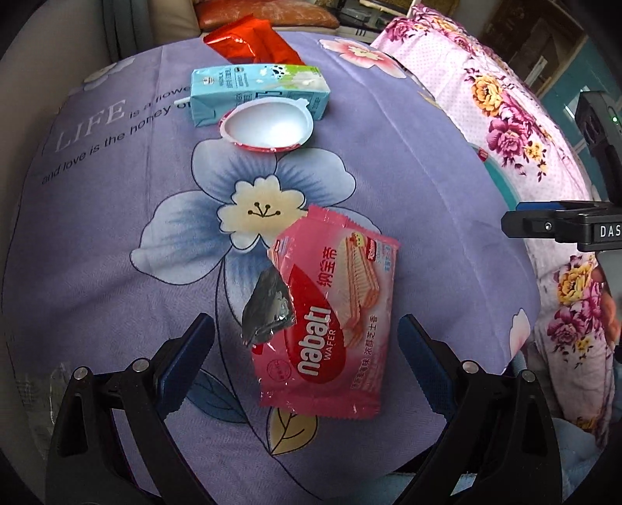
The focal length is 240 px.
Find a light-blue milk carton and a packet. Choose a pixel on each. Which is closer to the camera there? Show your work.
Light-blue milk carton: pixel (219, 88), depth ~ 14.8 cm
Packet: pixel (320, 362), depth ~ 11.1 cm
Comparison: 11.1 < 14.8
Closer: packet
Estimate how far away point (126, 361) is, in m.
0.105
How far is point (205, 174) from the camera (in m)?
0.158
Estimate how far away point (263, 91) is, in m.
0.159
